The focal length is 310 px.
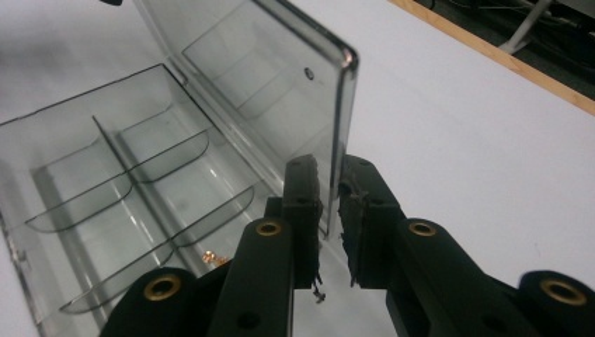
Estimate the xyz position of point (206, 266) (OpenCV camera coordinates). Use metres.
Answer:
(-0.056, 0.060, 0.189)

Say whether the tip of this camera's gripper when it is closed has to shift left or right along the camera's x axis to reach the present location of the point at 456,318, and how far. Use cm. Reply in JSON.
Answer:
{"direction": "right", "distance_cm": 1.7}

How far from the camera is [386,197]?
83 mm

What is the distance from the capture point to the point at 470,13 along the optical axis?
1645 mm

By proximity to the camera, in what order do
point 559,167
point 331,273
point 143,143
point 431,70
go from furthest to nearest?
1. point 431,70
2. point 559,167
3. point 143,143
4. point 331,273

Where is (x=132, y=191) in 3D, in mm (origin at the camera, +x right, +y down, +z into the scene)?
(-115, 16, 213)

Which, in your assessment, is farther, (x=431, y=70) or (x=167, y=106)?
(x=431, y=70)

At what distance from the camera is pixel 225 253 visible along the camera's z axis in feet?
0.641

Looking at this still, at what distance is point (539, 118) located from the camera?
11.50 inches

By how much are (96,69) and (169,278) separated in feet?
0.981

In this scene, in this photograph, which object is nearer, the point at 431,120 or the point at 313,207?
the point at 313,207

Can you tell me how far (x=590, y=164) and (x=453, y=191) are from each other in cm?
13.8

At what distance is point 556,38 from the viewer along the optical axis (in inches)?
60.38

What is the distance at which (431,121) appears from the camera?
0.917 ft

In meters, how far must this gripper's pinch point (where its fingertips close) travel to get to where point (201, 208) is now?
0.126

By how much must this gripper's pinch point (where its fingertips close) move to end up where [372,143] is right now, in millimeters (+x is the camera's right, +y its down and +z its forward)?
(56, -30, 146)

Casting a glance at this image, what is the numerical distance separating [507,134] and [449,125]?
0.054 meters

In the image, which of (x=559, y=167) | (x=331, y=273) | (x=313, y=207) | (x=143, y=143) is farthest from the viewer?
(x=559, y=167)

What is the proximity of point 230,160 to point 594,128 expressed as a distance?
1.122 feet

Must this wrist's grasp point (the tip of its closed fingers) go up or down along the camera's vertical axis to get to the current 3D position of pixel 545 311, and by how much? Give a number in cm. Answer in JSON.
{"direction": "down", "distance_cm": 1.7}

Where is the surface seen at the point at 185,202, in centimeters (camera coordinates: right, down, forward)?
(-7.7, 2.3, 21.3)

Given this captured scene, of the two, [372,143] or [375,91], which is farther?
[375,91]

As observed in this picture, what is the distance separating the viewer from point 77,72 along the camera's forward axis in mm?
279

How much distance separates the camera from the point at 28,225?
0.618 ft

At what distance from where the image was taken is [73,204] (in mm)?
203

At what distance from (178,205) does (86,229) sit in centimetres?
5.9

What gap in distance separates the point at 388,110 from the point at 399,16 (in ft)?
0.564
